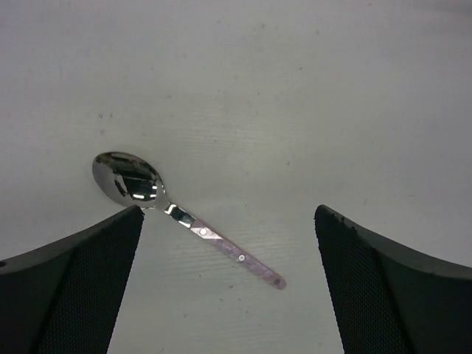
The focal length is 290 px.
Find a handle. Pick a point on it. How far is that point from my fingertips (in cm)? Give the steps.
Where the fingertips would meet: at (224, 226), depth ≈ 14.8 cm
Handle: at (197, 226), depth ≈ 26.8 cm
Ahead = object depth − fingertip depth = 26.8 − 14.8 = 12.0 cm
Right of the fingertips ≈ -3.2 cm
Down from the fingertips ≈ 2.0 cm
Total distance = √(ahead² + right² + down²) = √(12.0² + (-3.2)² + 2.0²) = 12.6 cm
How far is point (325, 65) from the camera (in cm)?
29.6
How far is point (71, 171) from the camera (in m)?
0.240
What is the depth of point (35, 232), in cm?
23.5
